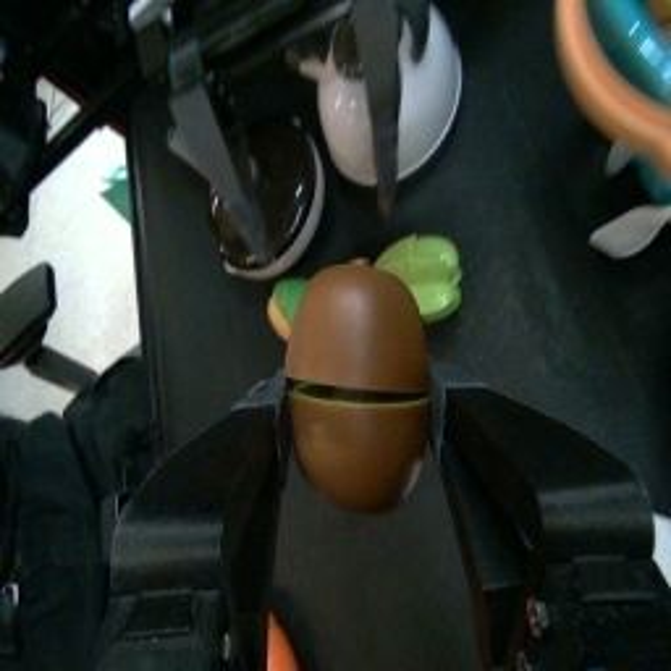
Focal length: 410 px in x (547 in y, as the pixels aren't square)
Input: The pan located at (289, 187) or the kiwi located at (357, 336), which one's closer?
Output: kiwi
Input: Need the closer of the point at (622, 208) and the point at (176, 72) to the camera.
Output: point at (176, 72)
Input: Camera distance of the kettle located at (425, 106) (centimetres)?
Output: 28.7
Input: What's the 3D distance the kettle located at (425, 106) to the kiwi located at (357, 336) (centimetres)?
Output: 21.5
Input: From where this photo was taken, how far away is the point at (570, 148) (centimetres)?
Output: 28.4
